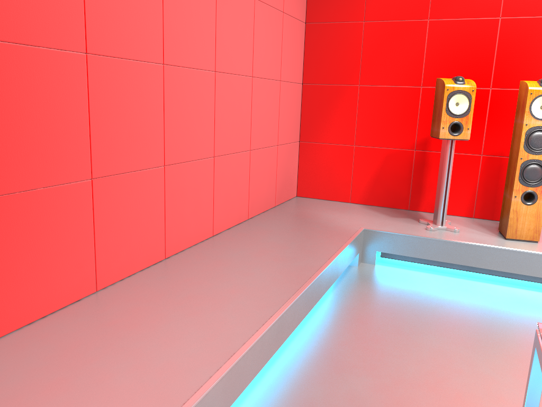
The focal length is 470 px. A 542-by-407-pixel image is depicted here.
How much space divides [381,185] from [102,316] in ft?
8.96

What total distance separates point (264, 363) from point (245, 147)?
1.74 metres

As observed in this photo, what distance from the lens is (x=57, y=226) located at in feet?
5.96

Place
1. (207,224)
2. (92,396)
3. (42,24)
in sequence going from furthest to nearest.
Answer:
(207,224)
(42,24)
(92,396)

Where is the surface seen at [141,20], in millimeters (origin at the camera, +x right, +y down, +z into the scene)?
(-582, -823, 2112)

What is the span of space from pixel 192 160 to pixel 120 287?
33.3 inches

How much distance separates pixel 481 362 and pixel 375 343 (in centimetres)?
46

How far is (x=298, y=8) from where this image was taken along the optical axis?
12.5ft

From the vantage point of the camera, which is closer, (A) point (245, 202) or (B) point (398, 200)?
(A) point (245, 202)

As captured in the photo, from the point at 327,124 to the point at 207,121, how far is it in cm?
160

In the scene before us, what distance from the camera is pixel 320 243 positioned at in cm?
290

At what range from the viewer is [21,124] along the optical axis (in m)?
1.62

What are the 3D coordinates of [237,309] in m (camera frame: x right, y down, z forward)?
(-0.14, 0.44, 1.95)

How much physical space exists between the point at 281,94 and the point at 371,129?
2.71 feet

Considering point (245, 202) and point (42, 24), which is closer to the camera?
point (42, 24)

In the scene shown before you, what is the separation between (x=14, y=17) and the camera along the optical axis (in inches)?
60.8

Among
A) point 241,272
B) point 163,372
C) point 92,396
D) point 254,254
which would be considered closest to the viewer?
point 92,396

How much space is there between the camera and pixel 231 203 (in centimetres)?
313

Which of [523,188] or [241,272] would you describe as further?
[523,188]

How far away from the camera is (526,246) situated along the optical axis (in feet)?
9.87

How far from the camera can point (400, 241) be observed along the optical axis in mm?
3199

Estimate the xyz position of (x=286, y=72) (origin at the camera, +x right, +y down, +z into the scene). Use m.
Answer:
(0.12, -1.04, 3.73)

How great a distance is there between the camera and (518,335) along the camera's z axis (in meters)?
2.35
